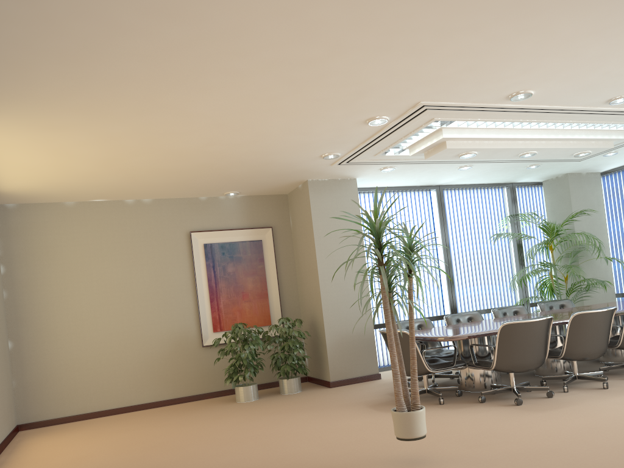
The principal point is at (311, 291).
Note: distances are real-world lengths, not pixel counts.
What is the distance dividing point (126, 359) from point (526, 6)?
6457 mm

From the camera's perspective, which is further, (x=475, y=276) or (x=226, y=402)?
(x=475, y=276)

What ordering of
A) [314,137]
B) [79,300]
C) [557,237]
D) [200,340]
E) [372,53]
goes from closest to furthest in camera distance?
[372,53]
[314,137]
[79,300]
[200,340]
[557,237]

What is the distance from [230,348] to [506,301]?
5.42m

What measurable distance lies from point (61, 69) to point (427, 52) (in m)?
2.62

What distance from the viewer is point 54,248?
24.3 feet

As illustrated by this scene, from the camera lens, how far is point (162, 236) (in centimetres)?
795

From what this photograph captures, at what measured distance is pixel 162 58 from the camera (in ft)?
12.1

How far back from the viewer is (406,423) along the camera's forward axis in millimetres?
3881

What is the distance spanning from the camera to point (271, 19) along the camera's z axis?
3328 millimetres

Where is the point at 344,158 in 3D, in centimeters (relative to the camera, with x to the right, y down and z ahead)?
(41, -168, 682)

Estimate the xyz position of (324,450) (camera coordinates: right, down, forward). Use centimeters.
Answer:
(11, 136, 460)

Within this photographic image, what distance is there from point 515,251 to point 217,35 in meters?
7.96

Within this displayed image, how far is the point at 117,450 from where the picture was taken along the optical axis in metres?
5.43

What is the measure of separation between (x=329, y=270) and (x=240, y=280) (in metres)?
1.43

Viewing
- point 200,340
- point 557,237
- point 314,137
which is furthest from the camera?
point 557,237

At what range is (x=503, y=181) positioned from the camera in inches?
385

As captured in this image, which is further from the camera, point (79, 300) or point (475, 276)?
point (475, 276)

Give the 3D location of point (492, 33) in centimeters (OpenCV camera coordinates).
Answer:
(129, -185, 385)

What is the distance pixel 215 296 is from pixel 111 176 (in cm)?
242

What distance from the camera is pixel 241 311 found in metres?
8.27

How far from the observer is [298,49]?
12.3 ft

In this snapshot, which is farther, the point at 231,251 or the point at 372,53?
the point at 231,251
